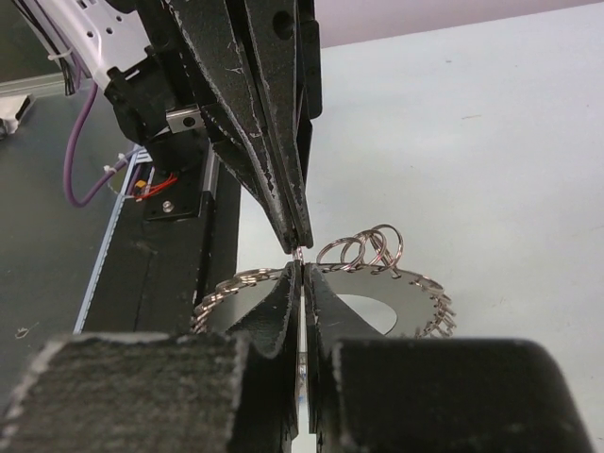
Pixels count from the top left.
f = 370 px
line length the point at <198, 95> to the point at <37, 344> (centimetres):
36
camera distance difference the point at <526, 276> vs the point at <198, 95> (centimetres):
18
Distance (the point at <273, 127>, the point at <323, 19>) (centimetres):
62
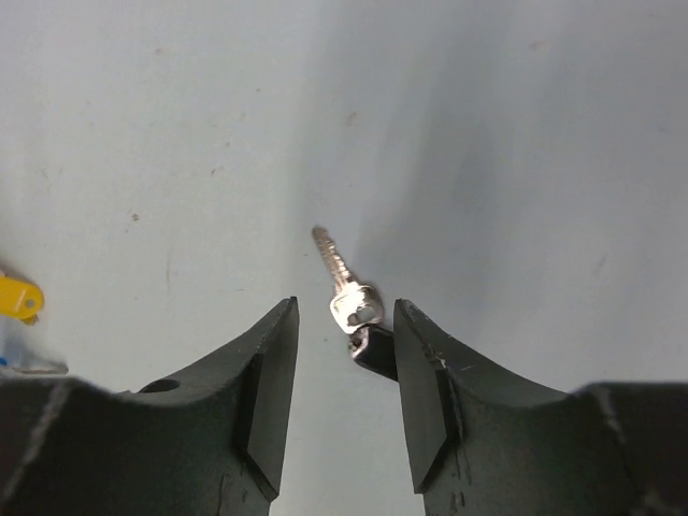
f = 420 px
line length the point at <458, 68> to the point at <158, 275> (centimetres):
19
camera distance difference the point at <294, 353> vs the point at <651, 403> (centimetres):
11
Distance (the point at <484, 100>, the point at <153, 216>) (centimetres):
18
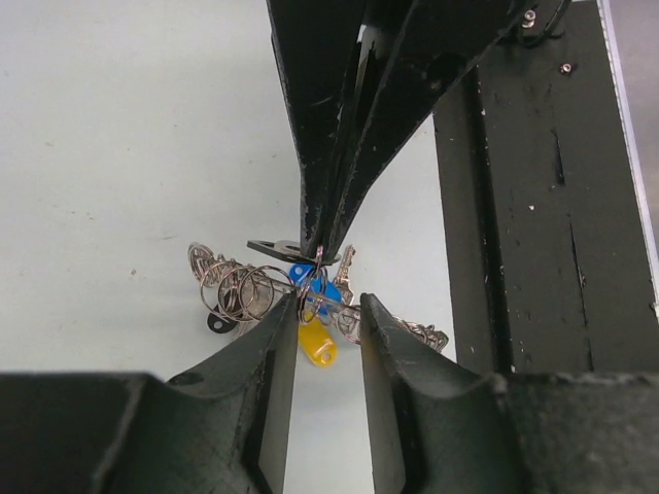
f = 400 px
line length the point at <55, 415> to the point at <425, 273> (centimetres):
30
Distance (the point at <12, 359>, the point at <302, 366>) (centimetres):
21
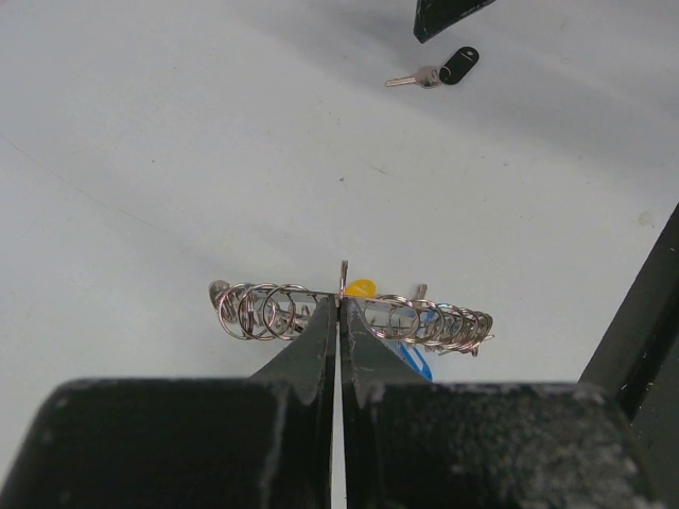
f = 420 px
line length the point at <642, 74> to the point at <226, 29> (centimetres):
40
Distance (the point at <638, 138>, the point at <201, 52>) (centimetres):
42
